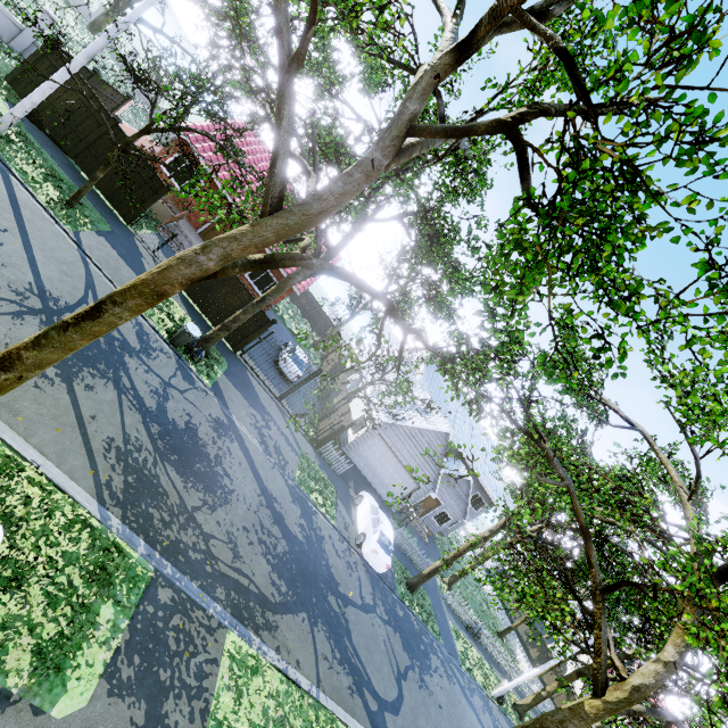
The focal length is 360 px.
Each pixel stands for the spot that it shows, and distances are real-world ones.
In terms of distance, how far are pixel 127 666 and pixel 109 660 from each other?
35cm

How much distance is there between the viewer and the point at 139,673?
6188mm

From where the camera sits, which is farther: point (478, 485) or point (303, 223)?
point (478, 485)

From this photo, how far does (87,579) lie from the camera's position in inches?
251

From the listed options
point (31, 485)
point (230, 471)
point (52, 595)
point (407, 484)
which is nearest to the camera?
point (52, 595)

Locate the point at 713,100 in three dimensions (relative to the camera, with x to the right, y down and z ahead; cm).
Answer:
(395, -298, 411)

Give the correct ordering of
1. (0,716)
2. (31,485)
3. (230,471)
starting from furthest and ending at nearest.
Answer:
(230,471), (31,485), (0,716)

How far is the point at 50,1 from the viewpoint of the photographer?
25.3 metres

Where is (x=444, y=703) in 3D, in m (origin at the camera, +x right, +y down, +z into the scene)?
(3.46, 14.67, 15.73)

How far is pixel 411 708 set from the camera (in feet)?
43.4

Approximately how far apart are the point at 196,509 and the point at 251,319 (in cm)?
982

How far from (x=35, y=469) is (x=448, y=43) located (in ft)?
34.5

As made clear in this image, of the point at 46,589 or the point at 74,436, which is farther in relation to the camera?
the point at 74,436

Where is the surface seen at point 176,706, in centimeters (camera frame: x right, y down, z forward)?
(-329, 602, 639)

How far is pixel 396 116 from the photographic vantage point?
5406 millimetres

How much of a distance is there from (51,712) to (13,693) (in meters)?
0.60

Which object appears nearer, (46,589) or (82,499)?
(46,589)

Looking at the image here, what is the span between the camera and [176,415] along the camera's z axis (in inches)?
445

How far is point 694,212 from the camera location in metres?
4.37

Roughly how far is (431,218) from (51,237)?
13.0 meters

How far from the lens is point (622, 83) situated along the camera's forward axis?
3.31 metres

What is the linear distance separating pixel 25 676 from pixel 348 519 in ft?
47.0

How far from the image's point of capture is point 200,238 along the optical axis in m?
21.1
